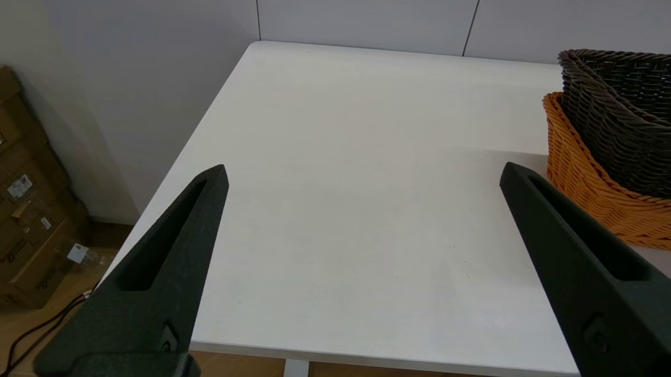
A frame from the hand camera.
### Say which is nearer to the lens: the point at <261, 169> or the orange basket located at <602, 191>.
The orange basket located at <602, 191>.

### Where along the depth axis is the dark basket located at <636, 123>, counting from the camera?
289 mm.

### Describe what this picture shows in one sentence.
Two dark gripper fingers reach over a mostly bare white table with a dark woven basket stacked in an orange one at the right, and brown cardboard boxes on the floor to the left.

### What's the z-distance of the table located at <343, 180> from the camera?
422 mm.

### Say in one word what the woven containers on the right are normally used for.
Storage

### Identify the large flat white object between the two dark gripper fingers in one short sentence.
It is a white table.

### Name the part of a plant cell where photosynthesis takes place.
The chloroplast

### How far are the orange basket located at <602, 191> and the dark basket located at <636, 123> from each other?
60 mm.

